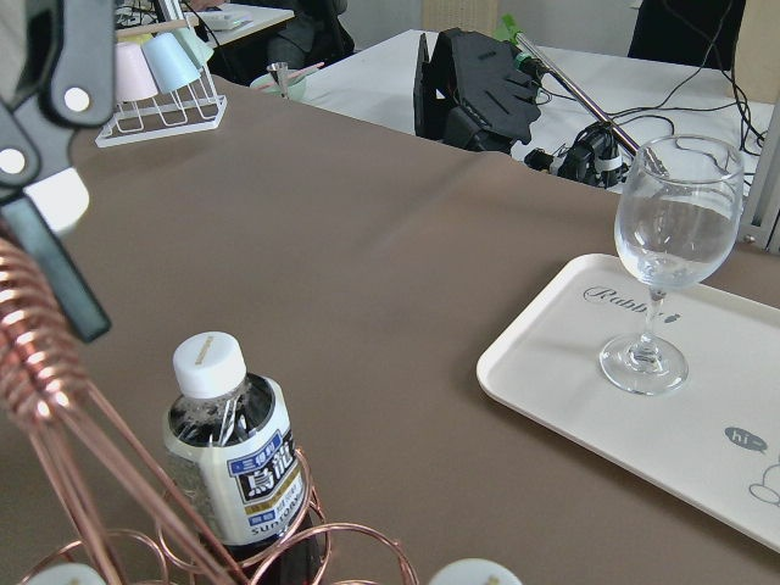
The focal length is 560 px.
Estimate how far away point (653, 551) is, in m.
0.37
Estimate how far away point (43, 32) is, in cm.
11.2
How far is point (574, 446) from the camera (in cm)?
43.7
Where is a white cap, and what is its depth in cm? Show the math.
Position in the image: (210, 366)
Opposite edges: (175, 376), (241, 354)
Apparent size = √((241 - 175)² + (376 - 354)²) = 70 px
Physical size ≈ 3.1 cm
Depth = focal length · physical size / apparent size = 560 · 3.1 / 70 = 24.8 cm
